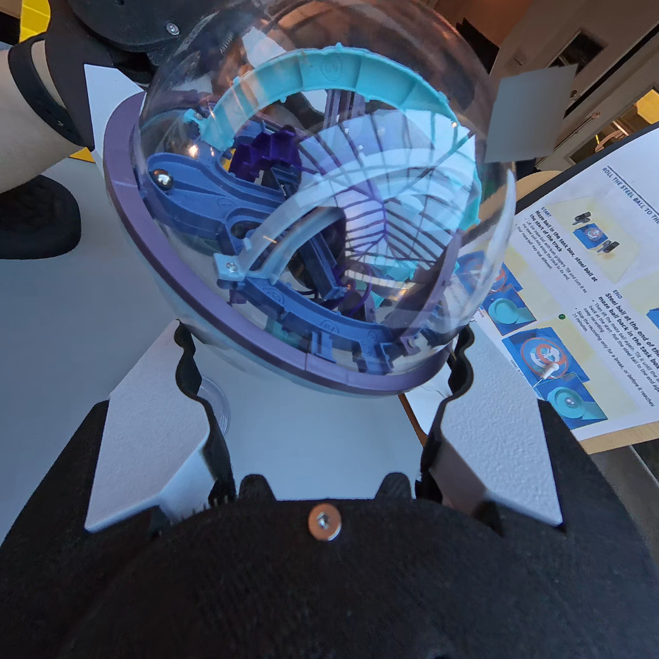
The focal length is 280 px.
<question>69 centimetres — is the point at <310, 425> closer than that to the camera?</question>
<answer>yes</answer>
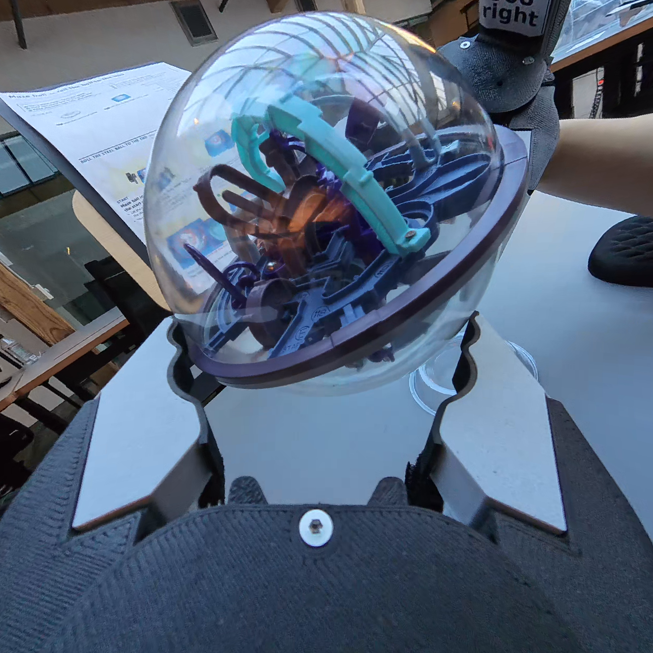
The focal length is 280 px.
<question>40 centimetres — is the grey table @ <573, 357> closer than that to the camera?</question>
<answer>yes</answer>
